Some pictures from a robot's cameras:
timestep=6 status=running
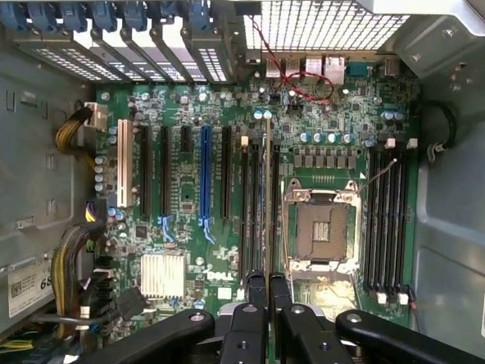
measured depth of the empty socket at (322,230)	32 centimetres.
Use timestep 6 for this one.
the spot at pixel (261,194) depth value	32 centimetres.
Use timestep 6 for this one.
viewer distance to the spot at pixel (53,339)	26 centimetres.
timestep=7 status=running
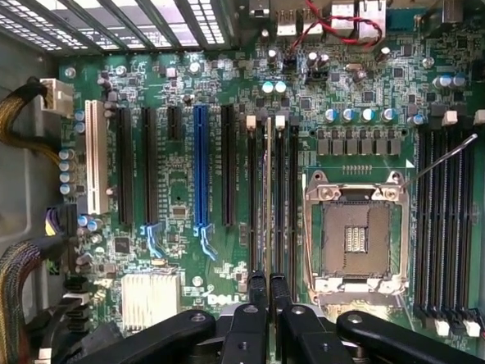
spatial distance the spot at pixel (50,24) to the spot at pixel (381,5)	21 centimetres.
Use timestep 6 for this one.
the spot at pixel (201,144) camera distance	32 centimetres.
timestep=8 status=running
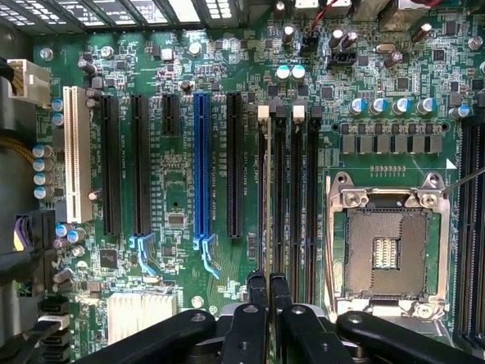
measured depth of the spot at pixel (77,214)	20 centimetres.
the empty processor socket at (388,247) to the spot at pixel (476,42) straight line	13 centimetres.
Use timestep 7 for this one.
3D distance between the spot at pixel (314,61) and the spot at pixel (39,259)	22 centimetres.
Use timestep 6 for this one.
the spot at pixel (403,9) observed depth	18 centimetres.
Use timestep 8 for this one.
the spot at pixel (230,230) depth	20 centimetres.
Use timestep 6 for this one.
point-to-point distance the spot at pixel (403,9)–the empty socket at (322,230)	20 centimetres.
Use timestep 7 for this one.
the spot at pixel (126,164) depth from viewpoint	25 centimetres.
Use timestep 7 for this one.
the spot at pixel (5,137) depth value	20 centimetres.
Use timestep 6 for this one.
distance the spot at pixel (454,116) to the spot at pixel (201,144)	22 centimetres.
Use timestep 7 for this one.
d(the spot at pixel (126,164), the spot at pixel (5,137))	8 centimetres.
